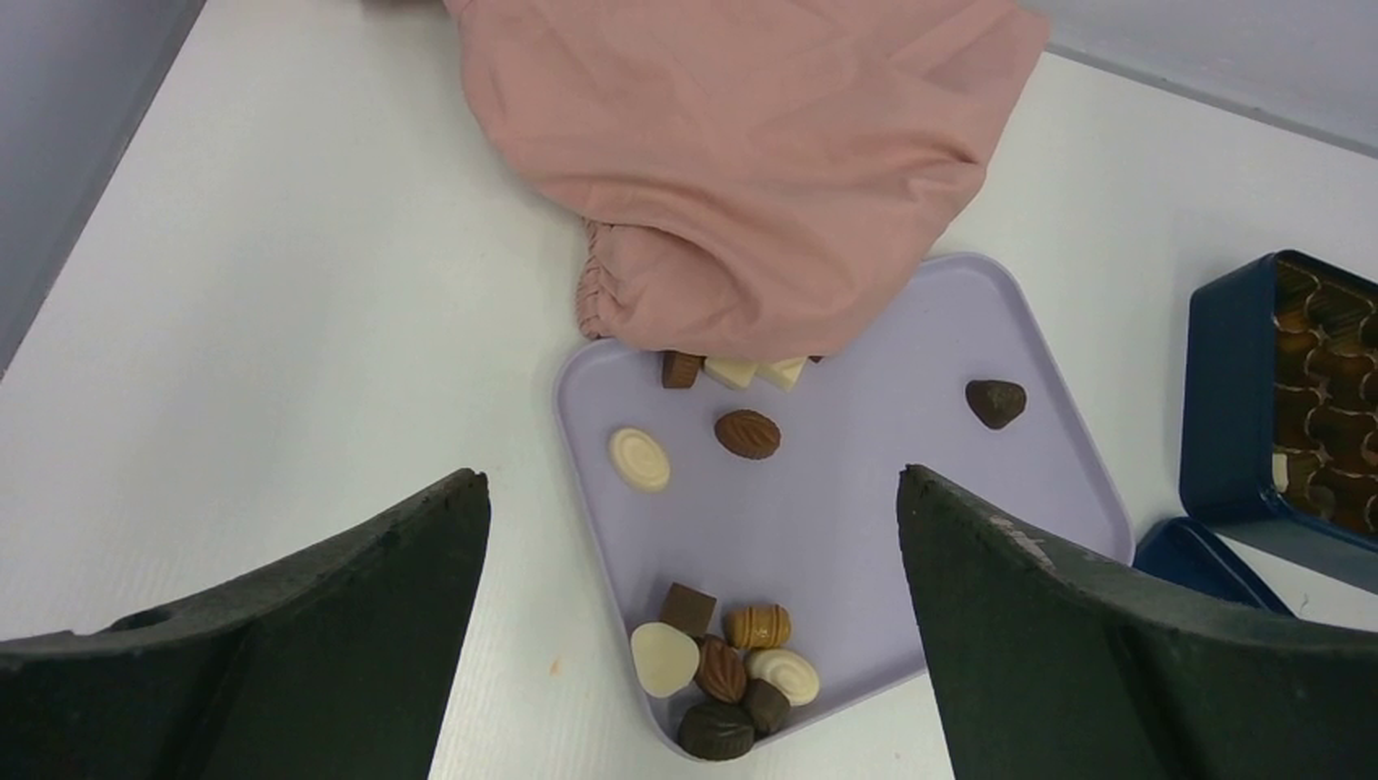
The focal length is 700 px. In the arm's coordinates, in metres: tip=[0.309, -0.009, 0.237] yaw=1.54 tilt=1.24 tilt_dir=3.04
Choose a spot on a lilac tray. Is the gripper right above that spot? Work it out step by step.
Lilac tray: pixel (772, 528)
Spot straight below the gripper: (611, 575)
Offset right in the image ≈ 0.085 m
Offset up in the image ≈ 0.025 m
Image right, in the arm's axes = (cos(yaw), sin(yaw)) = (cos(1.54), sin(1.54)) = (0.031, 1.000)
Image up, in the arm's axes = (-sin(yaw), cos(yaw)) = (-1.000, 0.031)
Move = offset right × image right + offset up × image up = 0.085 × (0.031, 1.000) + 0.025 × (-1.000, 0.031) = (-0.022, 0.086) m
Goal = tip + move = (0.309, -0.009) + (-0.022, 0.086) = (0.287, 0.077) m
Length of the move = √((-0.022)² + 0.086²) = 0.089 m
Lined up (within 0.02 m)? 0.089 ≥ 0.02, so no
